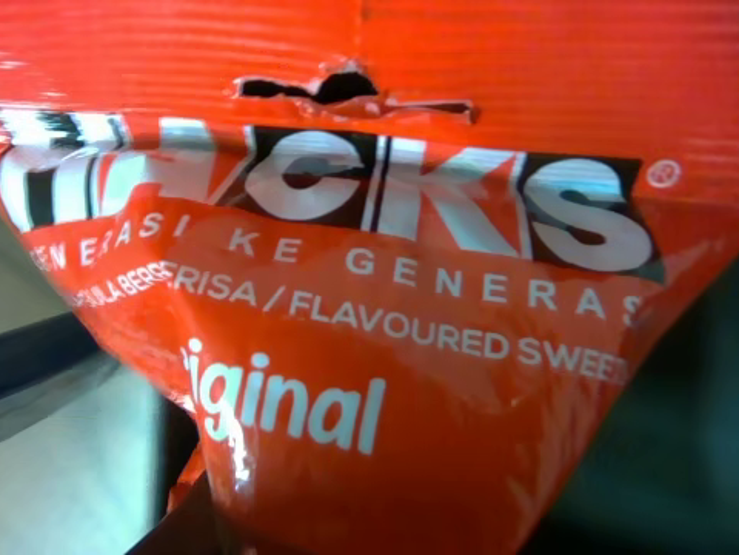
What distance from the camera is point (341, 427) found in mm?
67

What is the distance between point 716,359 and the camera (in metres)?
0.151

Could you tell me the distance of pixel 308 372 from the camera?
0.070 meters

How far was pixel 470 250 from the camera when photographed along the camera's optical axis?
0.086 m

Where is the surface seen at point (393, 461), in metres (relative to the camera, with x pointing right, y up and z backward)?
(0.003, -0.024, -0.066)

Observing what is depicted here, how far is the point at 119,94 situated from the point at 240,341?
0.182 feet

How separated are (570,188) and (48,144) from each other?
0.336 feet

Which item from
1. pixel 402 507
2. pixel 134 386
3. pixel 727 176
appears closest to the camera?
pixel 402 507

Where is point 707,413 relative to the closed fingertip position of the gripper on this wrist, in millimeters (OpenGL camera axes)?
(107, -6, -60)

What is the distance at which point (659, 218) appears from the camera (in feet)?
0.303

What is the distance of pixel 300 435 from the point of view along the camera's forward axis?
0.220 ft

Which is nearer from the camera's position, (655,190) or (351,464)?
(351,464)

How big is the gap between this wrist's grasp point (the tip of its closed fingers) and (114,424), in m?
0.161

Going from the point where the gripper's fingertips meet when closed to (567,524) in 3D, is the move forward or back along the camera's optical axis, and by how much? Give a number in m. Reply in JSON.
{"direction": "forward", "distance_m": 0.077}

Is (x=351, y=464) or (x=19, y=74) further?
(x=19, y=74)

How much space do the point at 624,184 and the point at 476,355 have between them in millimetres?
47

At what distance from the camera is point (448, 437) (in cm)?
6.8

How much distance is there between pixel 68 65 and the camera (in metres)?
0.089

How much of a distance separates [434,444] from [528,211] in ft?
0.157

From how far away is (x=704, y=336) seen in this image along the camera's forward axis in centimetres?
15.0

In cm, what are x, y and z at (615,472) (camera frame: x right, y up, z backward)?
(7.9, -6.3, -16.5)

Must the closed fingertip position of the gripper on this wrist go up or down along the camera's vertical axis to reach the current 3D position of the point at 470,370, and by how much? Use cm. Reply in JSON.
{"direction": "up", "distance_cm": 2.1}

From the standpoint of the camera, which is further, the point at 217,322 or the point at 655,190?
the point at 655,190

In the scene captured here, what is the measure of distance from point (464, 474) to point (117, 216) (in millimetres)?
71

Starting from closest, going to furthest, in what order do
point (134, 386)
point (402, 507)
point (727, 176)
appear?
1. point (402, 507)
2. point (727, 176)
3. point (134, 386)

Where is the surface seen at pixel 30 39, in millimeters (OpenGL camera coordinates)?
(-63, 44, -88)
